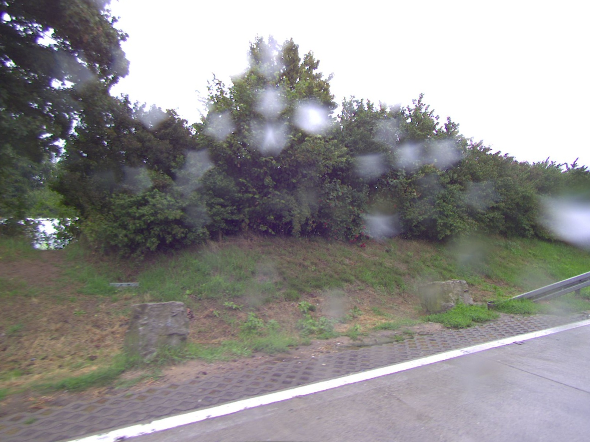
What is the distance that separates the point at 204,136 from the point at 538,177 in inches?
587

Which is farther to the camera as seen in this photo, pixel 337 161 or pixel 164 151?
pixel 337 161

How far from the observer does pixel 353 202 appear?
10.7 meters

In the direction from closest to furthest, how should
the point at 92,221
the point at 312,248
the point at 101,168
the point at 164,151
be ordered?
the point at 92,221
the point at 101,168
the point at 164,151
the point at 312,248

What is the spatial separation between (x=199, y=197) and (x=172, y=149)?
1.76 m

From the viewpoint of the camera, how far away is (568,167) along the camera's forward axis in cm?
1738

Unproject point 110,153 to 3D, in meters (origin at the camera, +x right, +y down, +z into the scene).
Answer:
(-4.23, -1.50, 8.13)

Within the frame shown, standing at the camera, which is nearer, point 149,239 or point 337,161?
point 149,239

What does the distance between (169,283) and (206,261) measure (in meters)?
1.07

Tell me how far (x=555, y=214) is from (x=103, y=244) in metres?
16.5

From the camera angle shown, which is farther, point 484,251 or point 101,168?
point 484,251

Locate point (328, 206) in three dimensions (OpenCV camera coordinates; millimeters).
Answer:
(910, -385, 10203)

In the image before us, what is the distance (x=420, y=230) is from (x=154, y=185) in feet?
30.3

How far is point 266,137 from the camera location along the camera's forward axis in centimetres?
903

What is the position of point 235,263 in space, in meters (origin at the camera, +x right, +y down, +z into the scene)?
(-1.33, 0.89, 7.93)

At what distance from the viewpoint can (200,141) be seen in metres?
9.18

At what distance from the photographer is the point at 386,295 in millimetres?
8673

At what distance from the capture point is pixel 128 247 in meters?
7.88

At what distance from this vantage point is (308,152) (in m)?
9.20

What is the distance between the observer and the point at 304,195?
8.97 m

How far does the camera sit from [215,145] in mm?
8599

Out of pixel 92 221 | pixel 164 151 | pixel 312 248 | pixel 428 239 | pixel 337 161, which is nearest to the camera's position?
pixel 92 221

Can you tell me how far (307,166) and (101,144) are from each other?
4.90 meters
